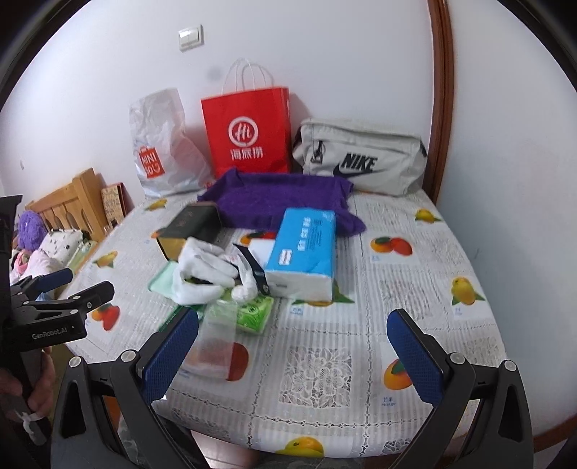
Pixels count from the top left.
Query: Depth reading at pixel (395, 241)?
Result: About 0.399 m.
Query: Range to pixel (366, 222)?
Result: Roughly 0.455 m.
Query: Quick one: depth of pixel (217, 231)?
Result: Maybe 0.438 m.
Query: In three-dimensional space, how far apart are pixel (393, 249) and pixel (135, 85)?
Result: They're about 1.014 m apart.
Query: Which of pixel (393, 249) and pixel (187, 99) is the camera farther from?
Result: Pixel (187, 99) is more distant.
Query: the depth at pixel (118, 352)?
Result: Roughly 0.229 m.
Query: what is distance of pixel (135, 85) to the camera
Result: Close to 0.513 m.
